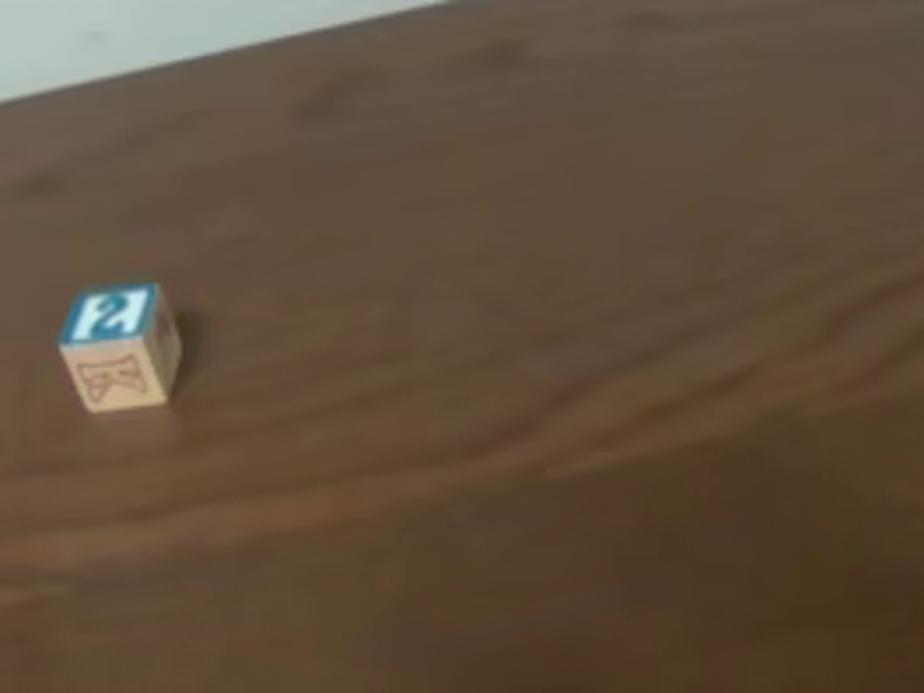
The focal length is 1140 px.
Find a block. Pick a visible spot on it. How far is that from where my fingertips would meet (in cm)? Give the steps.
Where the fingertips would meet: at (421, 598), depth ~ 9.5 cm
Block: at (120, 337), depth ~ 36.8 cm
Ahead = object depth - fingertip depth = 36.8 - 9.5 = 27.3 cm
Right of the fingertips ~ -9.8 cm
Down from the fingertips ~ 1.6 cm
Distance = sqrt(ahead**2 + right**2 + down**2) = sqrt(27.3**2 + (-9.8)**2 + 1.6**2) = 29.0 cm
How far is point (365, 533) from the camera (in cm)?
32.2
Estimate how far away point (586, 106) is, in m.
0.503
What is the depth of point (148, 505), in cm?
34.4
